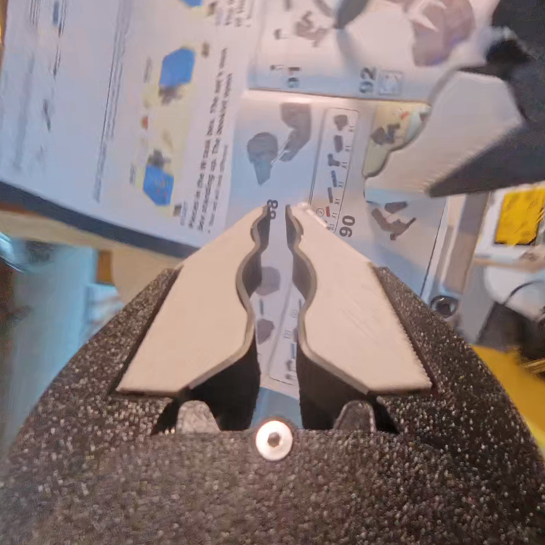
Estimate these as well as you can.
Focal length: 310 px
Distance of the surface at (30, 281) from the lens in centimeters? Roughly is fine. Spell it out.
Three hundred eighty centimetres.
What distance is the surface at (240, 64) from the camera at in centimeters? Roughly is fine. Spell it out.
Eighteen centimetres.
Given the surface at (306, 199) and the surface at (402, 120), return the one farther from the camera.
The surface at (306, 199).
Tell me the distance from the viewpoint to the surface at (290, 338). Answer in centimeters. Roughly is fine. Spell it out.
Twenty-one centimetres.
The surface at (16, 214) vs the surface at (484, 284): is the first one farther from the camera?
Yes.
